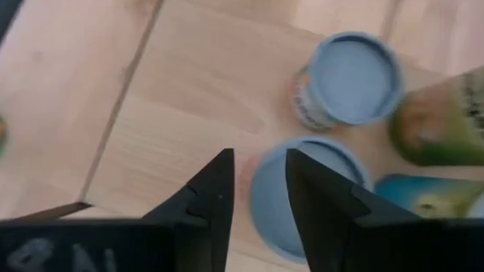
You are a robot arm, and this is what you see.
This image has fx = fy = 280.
For someone facing the lens head-on, which arm, left or right, could reach the blue-topped can at x=346, y=88 without crossing their body?

left

Which side of the frame, left or right, holds the blue-topped can at x=346, y=88?

right

Which half of the picture would contain the green can at x=451, y=121, right or left, after a flip that keeps the left and right edges where they are?

right

